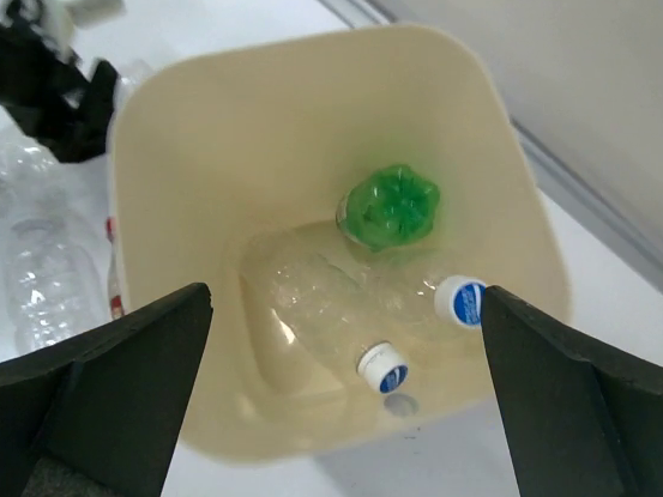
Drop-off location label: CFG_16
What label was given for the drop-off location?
CFG_16
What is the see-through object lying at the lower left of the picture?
It is a clear plastic bottle.
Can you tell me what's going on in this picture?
A gripper is positioned over a cream-colored bin holding a green bottle and clear plastic bottles with white caps, with more clear bottles lying outside on the left.
What is the distance between the camera and the green bottle at (387, 204)? In m, please. Use a full sentence.
Measured from the camera, the green bottle at (387, 204) is 0.352 m away.
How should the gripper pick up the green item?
Gently, without squeezing too hard.
